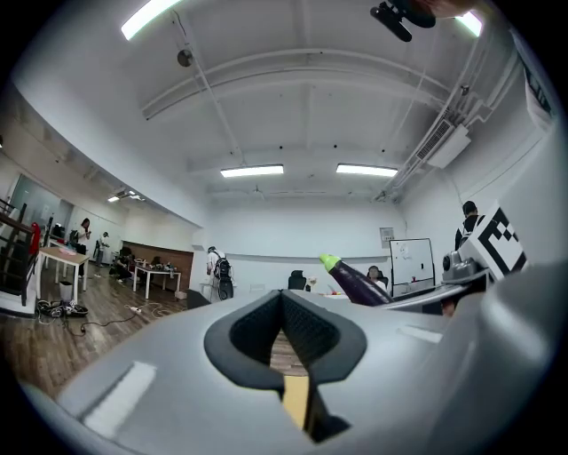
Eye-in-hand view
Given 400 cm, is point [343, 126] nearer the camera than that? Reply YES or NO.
YES
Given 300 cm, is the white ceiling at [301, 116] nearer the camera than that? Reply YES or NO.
YES
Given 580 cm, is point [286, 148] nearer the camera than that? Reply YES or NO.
YES
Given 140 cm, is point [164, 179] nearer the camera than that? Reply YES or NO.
NO
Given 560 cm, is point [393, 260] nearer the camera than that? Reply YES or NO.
YES
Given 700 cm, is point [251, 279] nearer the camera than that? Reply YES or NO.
YES
